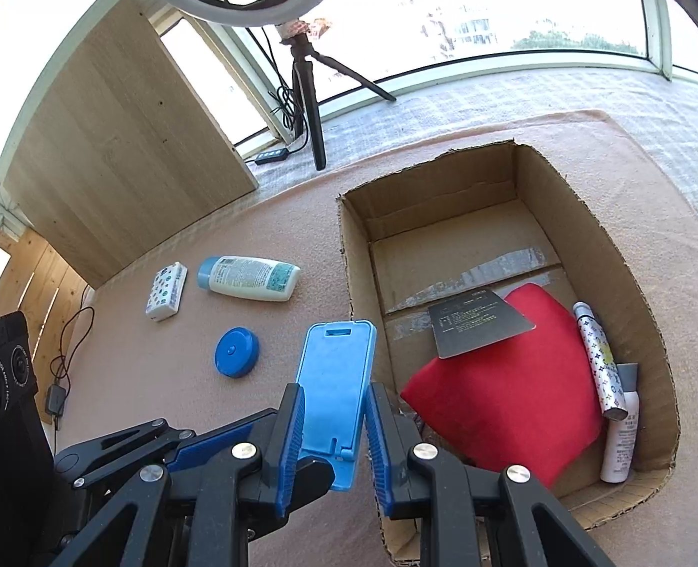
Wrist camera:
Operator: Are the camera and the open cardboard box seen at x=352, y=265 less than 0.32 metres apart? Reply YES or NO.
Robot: YES
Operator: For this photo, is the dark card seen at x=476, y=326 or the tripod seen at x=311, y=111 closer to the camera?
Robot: In this photo, of the dark card seen at x=476, y=326 and the tripod seen at x=311, y=111, the one closer to the camera is the dark card.
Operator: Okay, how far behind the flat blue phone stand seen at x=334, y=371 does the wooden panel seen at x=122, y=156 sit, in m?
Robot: The wooden panel seen at x=122, y=156 is farther from the camera than the flat blue phone stand seen at x=334, y=371 by 0.246 metres.
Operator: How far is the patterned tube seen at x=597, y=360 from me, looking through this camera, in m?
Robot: Seen from the camera, the patterned tube seen at x=597, y=360 lies at a depth of 0.129 metres.
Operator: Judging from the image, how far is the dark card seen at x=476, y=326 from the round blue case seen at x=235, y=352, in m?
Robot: The Euclidean distance from the dark card seen at x=476, y=326 to the round blue case seen at x=235, y=352 measures 0.215 metres.
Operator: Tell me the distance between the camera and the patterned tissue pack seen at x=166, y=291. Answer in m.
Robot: The range from the camera to the patterned tissue pack seen at x=166, y=291 is 0.359 metres.
